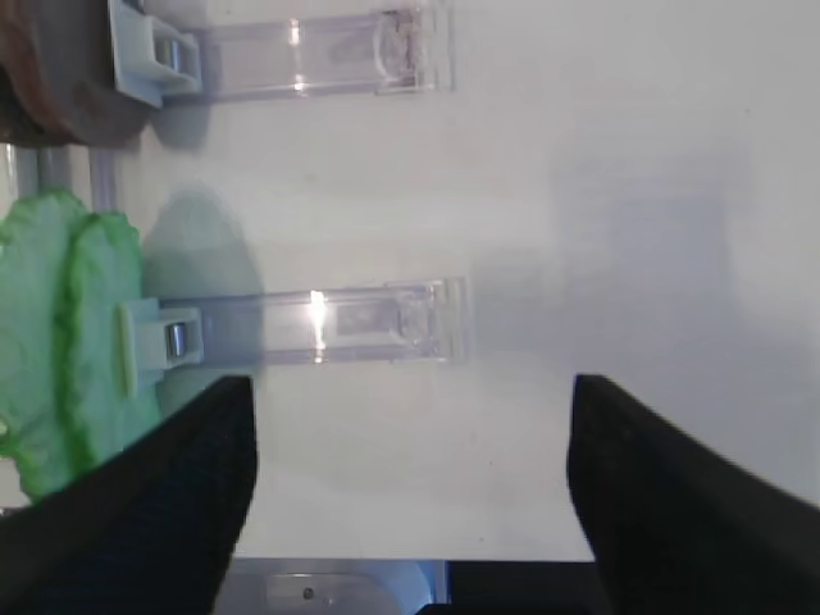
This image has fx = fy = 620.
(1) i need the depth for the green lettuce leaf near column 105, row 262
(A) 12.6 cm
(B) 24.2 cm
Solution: B
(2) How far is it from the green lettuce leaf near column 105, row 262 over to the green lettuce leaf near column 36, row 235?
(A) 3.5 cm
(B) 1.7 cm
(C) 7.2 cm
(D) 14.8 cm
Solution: A
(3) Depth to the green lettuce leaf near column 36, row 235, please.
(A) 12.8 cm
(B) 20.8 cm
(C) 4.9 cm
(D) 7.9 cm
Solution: B
